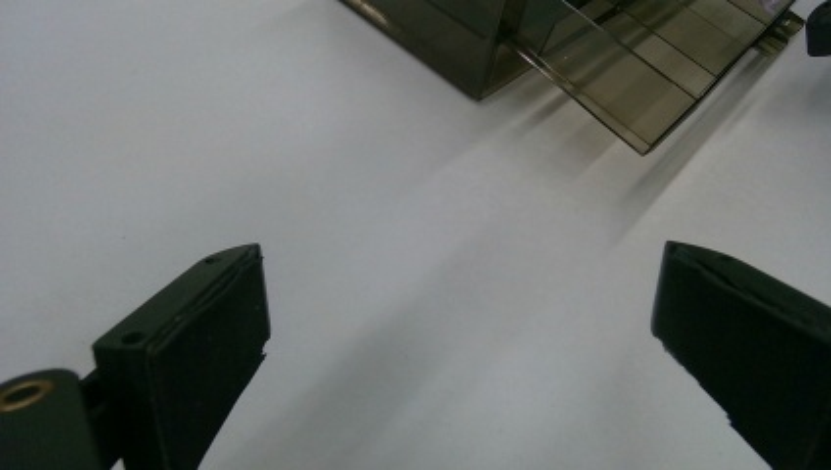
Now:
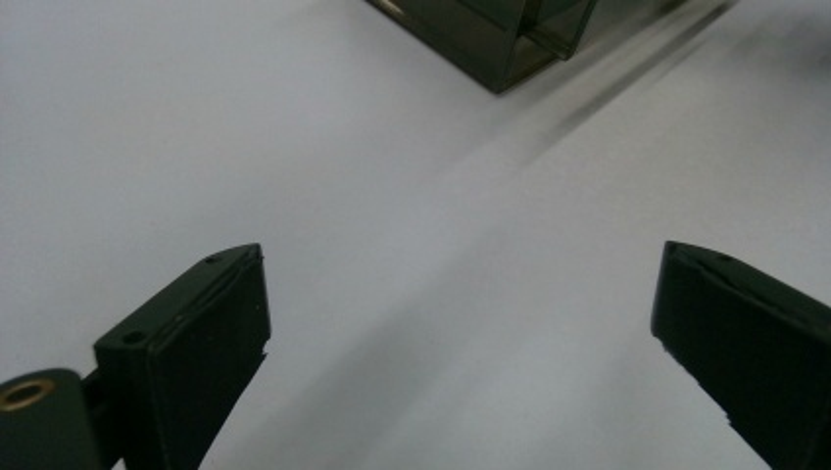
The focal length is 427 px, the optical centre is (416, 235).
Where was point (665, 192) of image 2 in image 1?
[644, 201]
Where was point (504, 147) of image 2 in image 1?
[484, 156]
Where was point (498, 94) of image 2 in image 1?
[478, 102]
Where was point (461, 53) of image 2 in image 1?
[442, 60]
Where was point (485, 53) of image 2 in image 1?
[465, 61]
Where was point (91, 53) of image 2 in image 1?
[60, 57]
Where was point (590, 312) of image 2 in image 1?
[569, 323]
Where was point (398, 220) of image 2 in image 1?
[376, 230]
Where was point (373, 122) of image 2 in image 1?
[352, 129]
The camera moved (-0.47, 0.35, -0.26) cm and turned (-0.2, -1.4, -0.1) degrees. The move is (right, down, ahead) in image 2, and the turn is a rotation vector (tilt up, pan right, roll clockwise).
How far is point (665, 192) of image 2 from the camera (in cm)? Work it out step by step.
In image 1: (644, 201)
Lens distortion: small
Corrected for the turn = (644, 201) rotated by (0.2, 1.4, 0.1) degrees = (658, 199)
Disparity in x = 658 − 665 = -7 px, too small to triangulate
Depth by eye ≈ 20.1 cm
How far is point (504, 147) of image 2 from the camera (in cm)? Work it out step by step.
In image 1: (484, 156)
Lens distortion: small
Corrected for the turn = (484, 156) rotated by (0.2, 1.4, 0.1) degrees = (495, 154)
Disparity in x = 495 − 504 = -9 px, too small to triangulate
Depth by eye ≈ 20.7 cm
